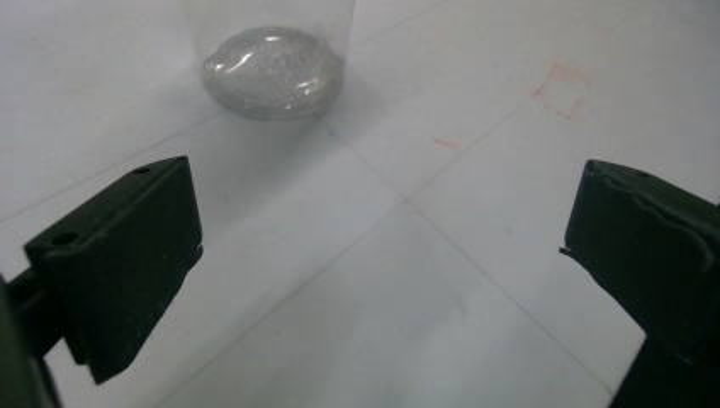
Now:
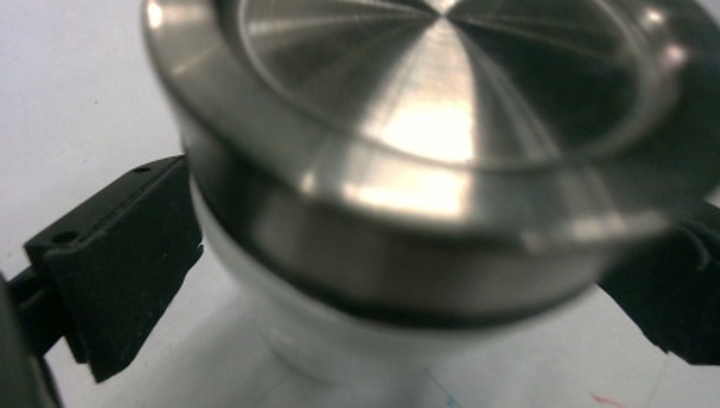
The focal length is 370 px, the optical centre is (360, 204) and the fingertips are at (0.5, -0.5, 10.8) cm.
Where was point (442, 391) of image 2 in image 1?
[326, 127]
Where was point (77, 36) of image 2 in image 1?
out of view
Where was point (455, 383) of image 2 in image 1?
[337, 124]
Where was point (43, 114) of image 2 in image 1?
out of view
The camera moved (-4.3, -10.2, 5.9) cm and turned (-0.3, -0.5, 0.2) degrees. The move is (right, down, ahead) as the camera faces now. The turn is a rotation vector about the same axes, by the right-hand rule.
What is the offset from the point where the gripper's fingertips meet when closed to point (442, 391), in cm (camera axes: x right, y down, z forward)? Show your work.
Match in image 1: (326, 127)
Lens distortion: small
With the camera's turn undone = (326, 127) rotated by (0.3, 0.5, -0.2) degrees = (329, 125)
Parallax in y = 125 - 391 = -266 px
Pixels from centre = 125 - 204 = -79 px
Depth = (focal length · move down - pixels from centre · move ahead) / parallax = (370 · (-10.2) - (-79) · 5.9) / (-266) = (-3774 - (-466.1)) / (-266) = -3307.9 / (-266) = 12.4 cm
Right of the camera = (x - centre x) · depth / focal length = (442 - 360) · 12.4 / 370 = 2.7 cm
Down from the camera = (y - centre y) · depth / focal length = (391 - 204) · 12.4 / 370 = 6.3 cm
From the fingertips = (right, down, depth) - fingertips = (2.7, 6.3, 12.4) - (0.5, -0.5, 10.8) = (2.2, 6.8, 1.6) cm
Between the fingers? no
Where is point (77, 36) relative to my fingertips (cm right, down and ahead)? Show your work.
Match in image 1: out of view, so can't triangulate
Depth by eye ≈ 18.0 cm
Right of the camera ≈ -13.9 cm
Down from the camera ≈ -8.3 cm
From the fingertips = (right, down, depth) - fingertips = (-13.9, -8.3, 18.0) - (0.5, -0.5, 10.8) = (-14.4, -7.8, 7.2) cm
Between the fingers? no
